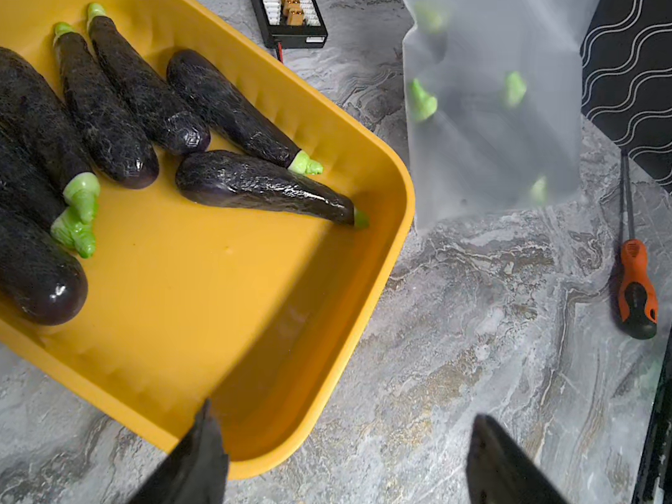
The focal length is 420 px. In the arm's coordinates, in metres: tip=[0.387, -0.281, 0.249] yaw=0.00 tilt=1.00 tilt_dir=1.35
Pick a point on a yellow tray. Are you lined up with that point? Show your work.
Yellow tray: at (231, 304)
Going straight down, the gripper lands at: (251, 445)
Offset right in the picture ~ -0.018 m
Offset up in the picture ~ 0.090 m
Picture right, in the arm's axes = (cos(yaw), sin(yaw)) = (cos(0.00), sin(0.00)) = (1.000, 0.000)
Picture up, in the arm's axes = (-sin(yaw), cos(yaw)) = (0.000, 1.000)
Move = offset right * picture right + offset up * picture up = -0.018 * (1.000, 0.000) + 0.090 * (0.000, 1.000) = (-0.018, 0.090) m
Goal = tip + move = (0.387, -0.281) + (-0.018, 0.090) = (0.369, -0.191) m
Length of the move = sqrt((-0.018)**2 + 0.090**2) = 0.092 m
Lined up (within 0.02 m)? 0.092 >= 0.02, so no
